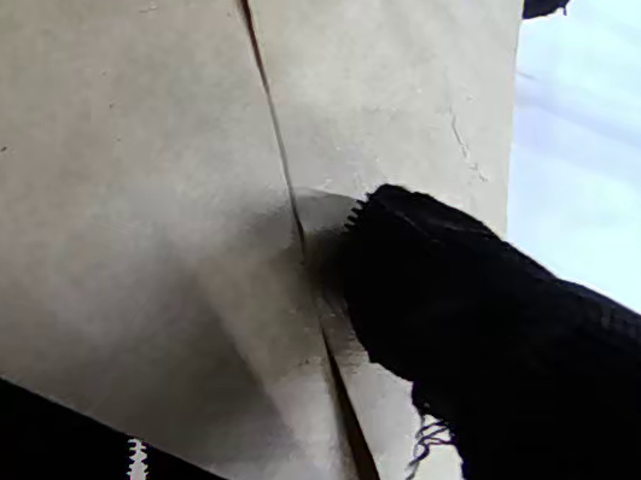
[request] Which of the surface at (462, 74) or the surface at (227, 277) is the shorter distance from the camera?
[reply] the surface at (227, 277)
[request] What is the distance between the camera and the surface at (385, 416) (millimetres)?
[reply] about 110 millimeters
[request] What distance separates the surface at (240, 257) from the camera (millimetres)?
[reply] about 99 millimeters
